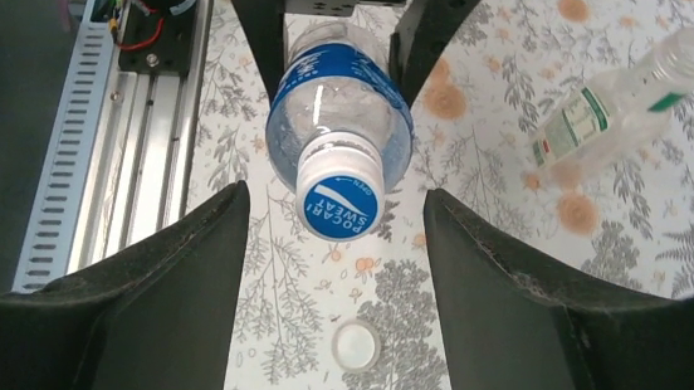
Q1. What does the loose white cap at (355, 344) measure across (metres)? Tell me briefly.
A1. 0.042 meters wide.

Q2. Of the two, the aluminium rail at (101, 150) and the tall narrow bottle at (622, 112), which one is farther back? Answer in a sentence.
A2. The aluminium rail, it's more distant.

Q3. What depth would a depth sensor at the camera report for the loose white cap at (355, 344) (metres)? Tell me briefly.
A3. Around 0.418 meters.

